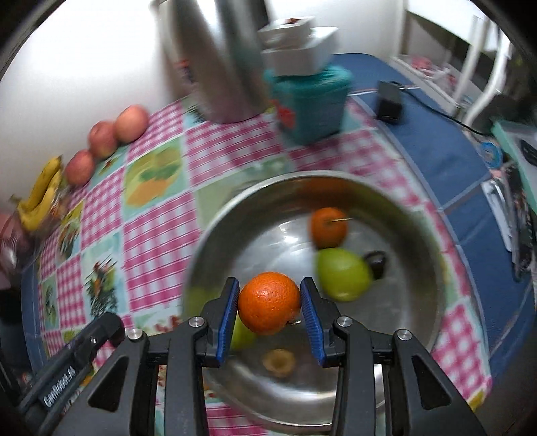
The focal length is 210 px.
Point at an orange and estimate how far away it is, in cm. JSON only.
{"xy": [269, 303], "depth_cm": 10.5}
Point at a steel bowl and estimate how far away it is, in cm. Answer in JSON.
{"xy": [426, 302], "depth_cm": 13.6}
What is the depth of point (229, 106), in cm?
24.3
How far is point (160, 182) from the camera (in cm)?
25.0
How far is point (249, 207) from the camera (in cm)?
18.8
